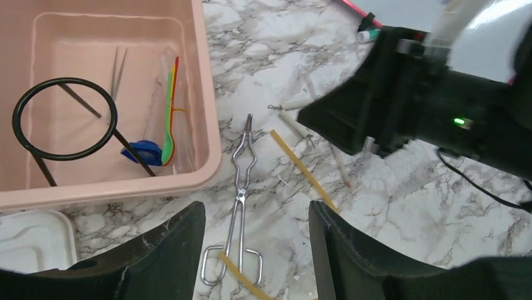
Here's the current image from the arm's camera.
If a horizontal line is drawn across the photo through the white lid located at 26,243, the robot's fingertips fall above it.
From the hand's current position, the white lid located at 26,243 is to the left.
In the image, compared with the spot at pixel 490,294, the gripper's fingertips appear higher.
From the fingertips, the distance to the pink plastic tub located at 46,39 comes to 419 millimeters.
